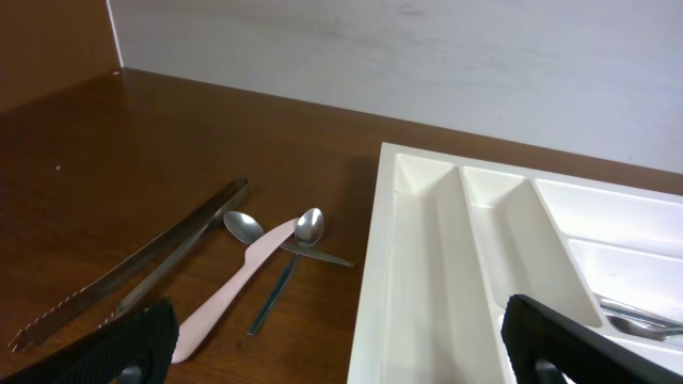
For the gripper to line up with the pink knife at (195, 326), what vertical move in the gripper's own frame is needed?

Down by 12.5 cm

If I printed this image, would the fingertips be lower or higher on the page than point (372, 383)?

Higher

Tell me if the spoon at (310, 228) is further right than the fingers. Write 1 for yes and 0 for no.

0

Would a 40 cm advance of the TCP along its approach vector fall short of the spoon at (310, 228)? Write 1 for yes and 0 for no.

0

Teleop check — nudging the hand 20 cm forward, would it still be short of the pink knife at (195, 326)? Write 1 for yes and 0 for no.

0

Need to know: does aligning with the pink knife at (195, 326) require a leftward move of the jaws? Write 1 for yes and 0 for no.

1

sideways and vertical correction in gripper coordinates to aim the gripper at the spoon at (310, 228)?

Left by 3.1 cm and down by 10.4 cm

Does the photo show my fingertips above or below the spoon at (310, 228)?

Below

